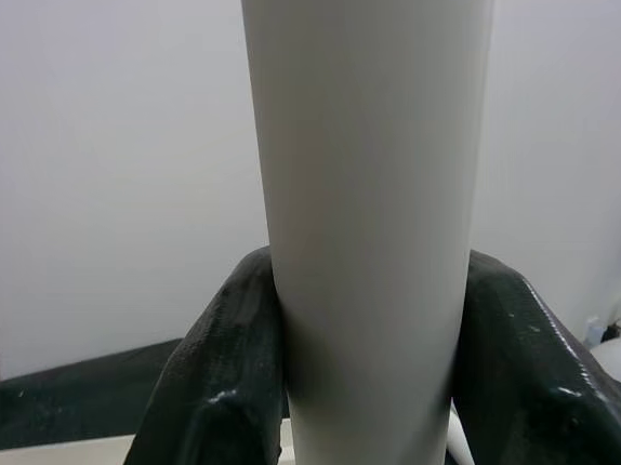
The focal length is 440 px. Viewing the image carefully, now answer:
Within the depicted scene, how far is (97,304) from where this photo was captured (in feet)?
1.674

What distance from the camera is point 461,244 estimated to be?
0.217ft

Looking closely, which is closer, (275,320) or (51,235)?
(275,320)

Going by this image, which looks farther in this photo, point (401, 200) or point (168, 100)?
point (168, 100)

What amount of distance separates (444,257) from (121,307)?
52.8 cm

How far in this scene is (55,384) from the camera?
0.496 m

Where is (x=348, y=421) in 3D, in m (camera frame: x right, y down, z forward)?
(0.007, 0.032, 0.073)

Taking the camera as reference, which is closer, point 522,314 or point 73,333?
point 522,314

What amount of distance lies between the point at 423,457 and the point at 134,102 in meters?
0.485

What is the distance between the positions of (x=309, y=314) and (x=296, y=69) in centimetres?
3.6

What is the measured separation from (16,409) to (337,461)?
0.521m

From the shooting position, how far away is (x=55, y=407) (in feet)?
1.558

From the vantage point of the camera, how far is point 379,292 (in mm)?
63

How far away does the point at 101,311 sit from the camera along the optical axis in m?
0.514

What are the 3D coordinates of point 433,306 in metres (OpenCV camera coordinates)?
(0.019, 0.011, 0.065)

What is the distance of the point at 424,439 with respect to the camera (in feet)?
0.253

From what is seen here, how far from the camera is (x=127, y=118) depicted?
47.8cm

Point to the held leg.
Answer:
(368, 198)
